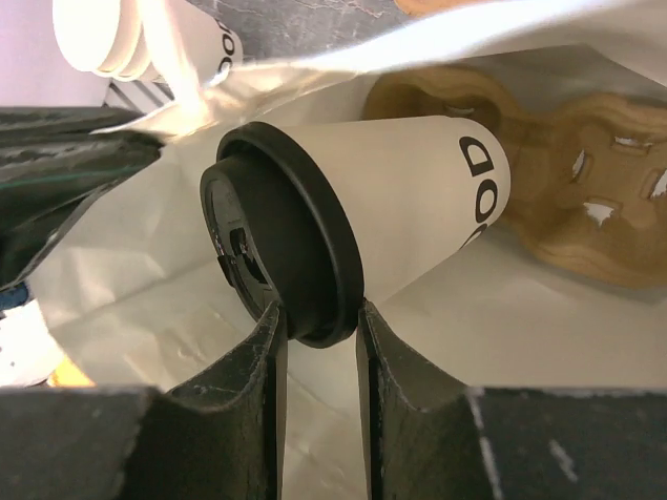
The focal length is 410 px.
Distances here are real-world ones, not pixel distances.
Prompt: Next, the distance between the point at (479,417) and the point at (279,246).
Response: 9.7 cm

Prompt: What's the distance to the point at (272,381) from the camera position?
Response: 8.2 cm

Prompt: How far is the point at (381,386) from the point at (465,104)?
Response: 21.3 cm

Prompt: The point at (624,215) and the point at (479,417): which of them is farther from the lens?
Response: the point at (624,215)

Prompt: Find the distance between the point at (381,386) and the camera.
Response: 7.9 cm

Prompt: Is the point at (279,246) at a shallower depth than the point at (36,143)? Reply YES or NO.
Response: NO

